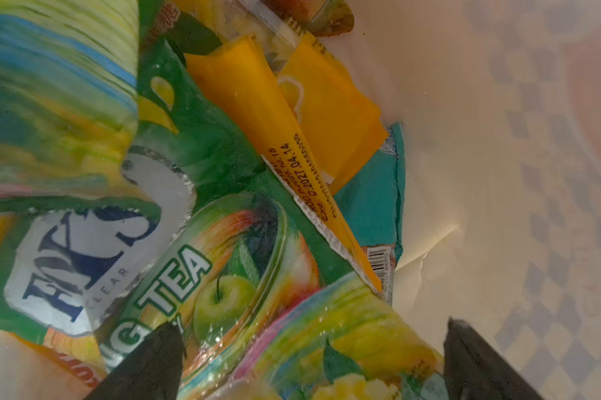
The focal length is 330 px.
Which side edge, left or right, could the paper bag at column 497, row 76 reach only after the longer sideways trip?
Left.
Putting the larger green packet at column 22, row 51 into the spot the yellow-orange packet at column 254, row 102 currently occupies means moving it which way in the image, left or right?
Right.
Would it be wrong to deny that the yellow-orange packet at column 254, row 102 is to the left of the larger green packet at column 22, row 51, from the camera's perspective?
No.
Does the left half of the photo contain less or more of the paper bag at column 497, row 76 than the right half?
Less.
